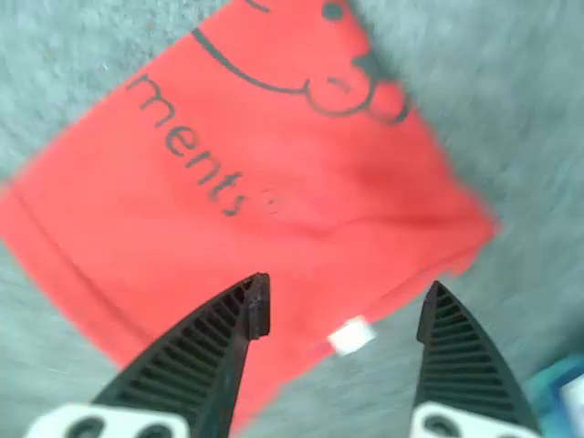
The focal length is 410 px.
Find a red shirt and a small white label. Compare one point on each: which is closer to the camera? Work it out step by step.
Red shirt: at (256, 182), depth ≈ 19.6 cm
Small white label: at (351, 337), depth ≈ 21.9 cm
Comparison: 19.6 < 21.9
Answer: red shirt
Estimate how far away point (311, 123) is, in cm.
19.0
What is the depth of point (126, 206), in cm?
19.7
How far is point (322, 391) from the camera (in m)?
0.23
